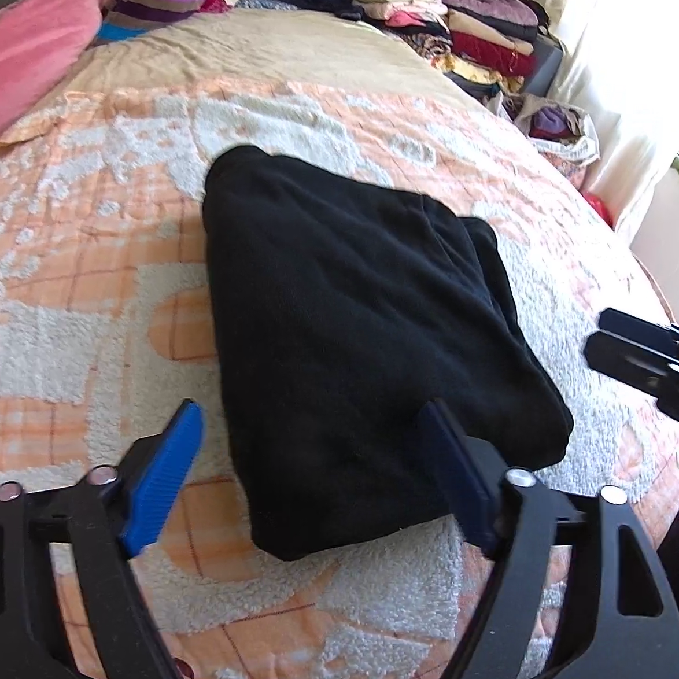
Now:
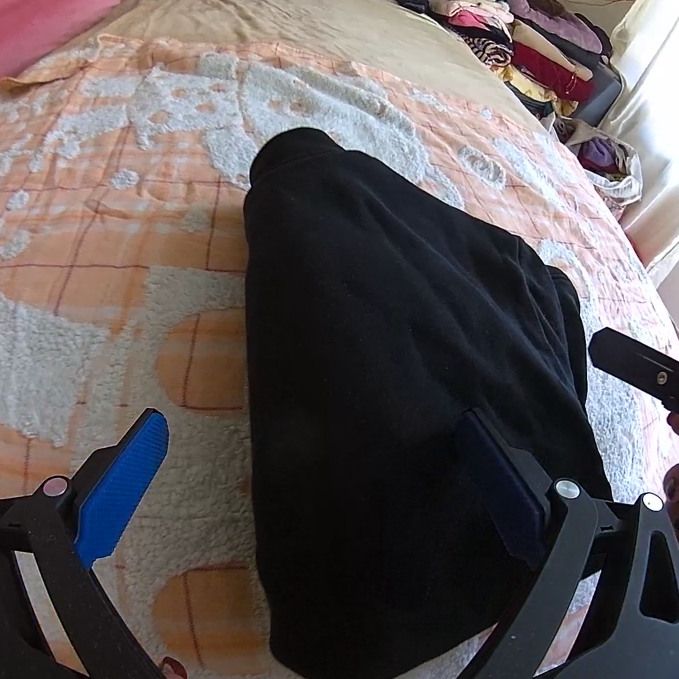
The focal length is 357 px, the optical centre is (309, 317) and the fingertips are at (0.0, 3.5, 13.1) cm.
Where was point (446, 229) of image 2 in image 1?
[357, 198]
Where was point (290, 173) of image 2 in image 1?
[229, 178]
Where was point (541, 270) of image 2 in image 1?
[449, 217]
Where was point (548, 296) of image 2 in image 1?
[456, 233]
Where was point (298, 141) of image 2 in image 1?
[235, 155]
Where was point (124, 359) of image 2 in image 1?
[124, 333]
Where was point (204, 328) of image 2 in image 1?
[182, 303]
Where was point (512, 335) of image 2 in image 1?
[414, 262]
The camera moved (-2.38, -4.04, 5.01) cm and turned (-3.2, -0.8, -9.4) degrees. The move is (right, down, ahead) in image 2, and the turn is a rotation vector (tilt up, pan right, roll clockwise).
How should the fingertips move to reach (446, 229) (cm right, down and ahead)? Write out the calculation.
Match in image 1: (357, 198)
Lens distortion: too large to triangulate
Depth by eye ≈ 17.1 cm
Right of the camera ≈ 7.1 cm
Down from the camera ≈ -4.5 cm
From the fingertips = (right, down, depth) - fingertips = (7.1, -4.5, 17.1) - (0.0, 3.5, 13.1) = (7.1, -8.0, 4.0) cm
Between the fingers? no
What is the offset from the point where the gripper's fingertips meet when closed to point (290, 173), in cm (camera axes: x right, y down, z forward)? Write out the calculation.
Match in image 1: (229, 178)
Lens distortion: too large to triangulate
Depth by eye ≈ 16.3 cm
Right of the camera ≈ -0.9 cm
Down from the camera ≈ -7.0 cm
From the fingertips = (right, down, depth) - fingertips = (-0.9, -7.0, 16.3) - (0.0, 3.5, 13.1) = (-0.9, -10.5, 3.2) cm
Between the fingers? no
